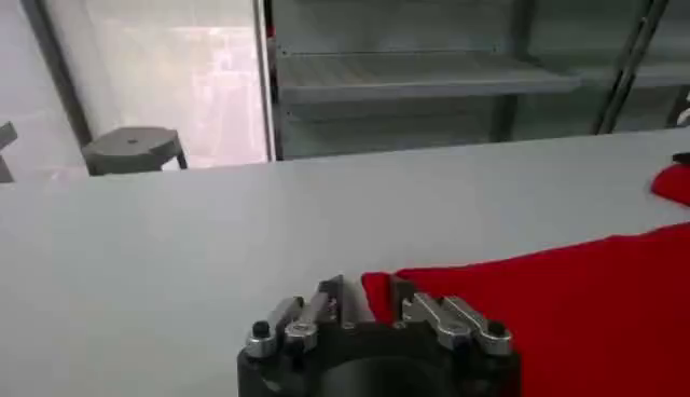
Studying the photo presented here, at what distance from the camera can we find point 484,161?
0.397 m

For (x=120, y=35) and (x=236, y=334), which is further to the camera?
(x=120, y=35)

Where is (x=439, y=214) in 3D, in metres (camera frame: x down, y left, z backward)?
(0.010, -0.080, -0.307)

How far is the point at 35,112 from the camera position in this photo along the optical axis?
1297 mm

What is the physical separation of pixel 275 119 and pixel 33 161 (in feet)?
3.994

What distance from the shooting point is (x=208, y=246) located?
263mm

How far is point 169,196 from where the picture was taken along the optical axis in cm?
32.1

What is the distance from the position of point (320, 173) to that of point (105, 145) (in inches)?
44.13

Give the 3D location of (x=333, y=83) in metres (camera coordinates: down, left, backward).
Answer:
(-0.305, 0.032, -0.909)

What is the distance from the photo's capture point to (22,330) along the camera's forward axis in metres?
0.198

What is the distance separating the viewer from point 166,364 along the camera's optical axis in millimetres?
183

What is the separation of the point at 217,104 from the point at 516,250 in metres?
1.338

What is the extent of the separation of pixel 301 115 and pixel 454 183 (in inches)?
38.63

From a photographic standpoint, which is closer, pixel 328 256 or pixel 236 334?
pixel 236 334

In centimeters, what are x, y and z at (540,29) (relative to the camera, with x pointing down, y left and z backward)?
(-62.2, -69.8, -126.5)

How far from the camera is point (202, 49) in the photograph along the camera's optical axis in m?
1.266

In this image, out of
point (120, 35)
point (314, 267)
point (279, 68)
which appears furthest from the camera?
point (120, 35)

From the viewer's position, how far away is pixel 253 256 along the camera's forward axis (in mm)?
256

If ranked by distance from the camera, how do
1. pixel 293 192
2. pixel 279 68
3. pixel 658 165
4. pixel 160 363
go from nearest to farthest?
pixel 160 363
pixel 293 192
pixel 658 165
pixel 279 68

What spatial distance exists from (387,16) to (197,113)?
791 millimetres

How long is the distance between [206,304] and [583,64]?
1.275 m

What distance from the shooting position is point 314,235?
0.908ft
